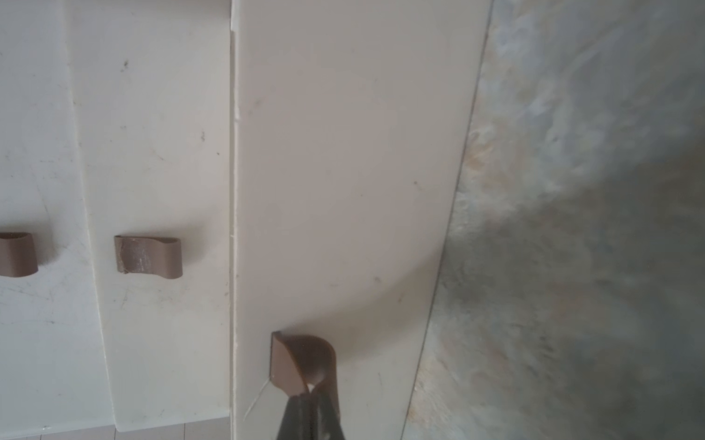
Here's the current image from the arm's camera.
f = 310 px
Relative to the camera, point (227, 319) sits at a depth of 19.0 cm.
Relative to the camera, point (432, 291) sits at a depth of 12.7 cm.
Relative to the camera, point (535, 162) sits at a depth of 9.0 cm.
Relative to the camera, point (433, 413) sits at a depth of 13.2 cm.
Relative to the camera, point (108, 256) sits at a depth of 15.4 cm.
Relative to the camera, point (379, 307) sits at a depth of 11.8 cm.
